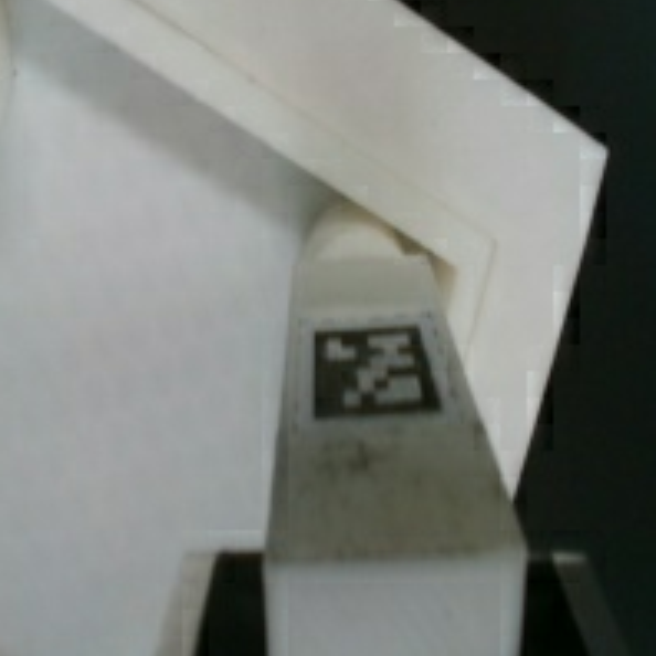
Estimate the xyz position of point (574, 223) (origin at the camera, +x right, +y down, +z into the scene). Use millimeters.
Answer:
(59, -14, 123)

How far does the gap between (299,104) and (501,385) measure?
0.206 feet

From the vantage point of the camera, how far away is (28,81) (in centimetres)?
14.3

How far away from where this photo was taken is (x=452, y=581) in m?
0.06

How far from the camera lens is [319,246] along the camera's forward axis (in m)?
0.13

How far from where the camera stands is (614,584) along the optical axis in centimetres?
17.4

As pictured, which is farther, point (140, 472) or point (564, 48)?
point (140, 472)

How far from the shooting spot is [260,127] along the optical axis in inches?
4.72

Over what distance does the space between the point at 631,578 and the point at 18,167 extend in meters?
0.20

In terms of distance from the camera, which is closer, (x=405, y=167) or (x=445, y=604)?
(x=445, y=604)

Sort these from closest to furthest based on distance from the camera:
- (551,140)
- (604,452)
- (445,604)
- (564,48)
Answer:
(445,604), (551,140), (564,48), (604,452)

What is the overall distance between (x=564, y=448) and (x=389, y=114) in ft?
0.30

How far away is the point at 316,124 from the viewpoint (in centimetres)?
12.0

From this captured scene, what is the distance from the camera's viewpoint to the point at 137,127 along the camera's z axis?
0.478 feet

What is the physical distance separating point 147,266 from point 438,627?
0.380 ft

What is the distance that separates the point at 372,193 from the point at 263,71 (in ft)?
0.10

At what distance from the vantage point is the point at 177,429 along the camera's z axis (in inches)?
6.40

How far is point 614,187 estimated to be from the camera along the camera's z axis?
150mm

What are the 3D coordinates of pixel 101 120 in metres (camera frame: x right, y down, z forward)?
(-0.062, -0.032, 0.145)

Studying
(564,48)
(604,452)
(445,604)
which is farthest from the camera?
(604,452)

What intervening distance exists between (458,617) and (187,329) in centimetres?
11.2

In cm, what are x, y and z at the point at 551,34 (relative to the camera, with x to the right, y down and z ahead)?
(6.2, -4.6, 14.2)

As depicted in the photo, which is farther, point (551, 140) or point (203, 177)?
point (203, 177)
